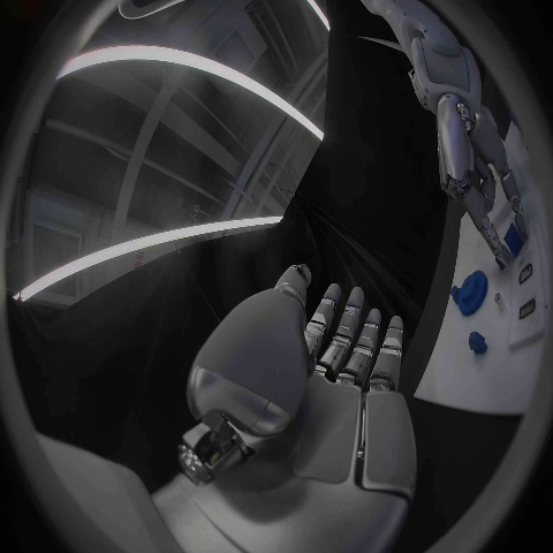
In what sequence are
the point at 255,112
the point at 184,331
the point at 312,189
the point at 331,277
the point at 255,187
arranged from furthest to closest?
the point at 255,187 > the point at 255,112 > the point at 312,189 > the point at 331,277 > the point at 184,331

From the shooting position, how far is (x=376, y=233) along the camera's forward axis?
3.842 feet

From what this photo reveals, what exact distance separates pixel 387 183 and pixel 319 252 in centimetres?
75.2

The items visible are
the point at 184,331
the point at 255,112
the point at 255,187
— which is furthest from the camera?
the point at 255,187

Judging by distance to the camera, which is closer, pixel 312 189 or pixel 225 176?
pixel 312 189

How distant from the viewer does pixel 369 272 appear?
107.8cm

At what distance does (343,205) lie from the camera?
1333mm

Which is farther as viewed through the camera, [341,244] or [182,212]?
[182,212]

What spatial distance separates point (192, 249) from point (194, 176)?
174.3 centimetres

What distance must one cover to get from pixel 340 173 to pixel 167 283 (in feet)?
5.029

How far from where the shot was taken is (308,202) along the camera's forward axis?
159.4 centimetres

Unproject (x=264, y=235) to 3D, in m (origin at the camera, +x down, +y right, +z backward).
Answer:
(-0.269, -0.120, -1.250)

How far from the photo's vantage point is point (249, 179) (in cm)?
295.9

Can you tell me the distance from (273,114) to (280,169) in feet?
3.660

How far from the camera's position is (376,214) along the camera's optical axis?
1.152 metres

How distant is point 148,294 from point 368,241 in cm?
156.8

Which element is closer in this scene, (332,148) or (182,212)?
(332,148)

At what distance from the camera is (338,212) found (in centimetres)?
138.1

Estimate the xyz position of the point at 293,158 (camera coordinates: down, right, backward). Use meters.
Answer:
(-2.408, 0.349, -3.570)

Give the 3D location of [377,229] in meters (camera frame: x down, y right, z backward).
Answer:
(-0.321, 0.824, -1.162)

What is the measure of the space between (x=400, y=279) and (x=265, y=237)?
1.143 meters

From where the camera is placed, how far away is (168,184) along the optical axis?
187.1 centimetres

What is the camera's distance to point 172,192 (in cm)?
200.1
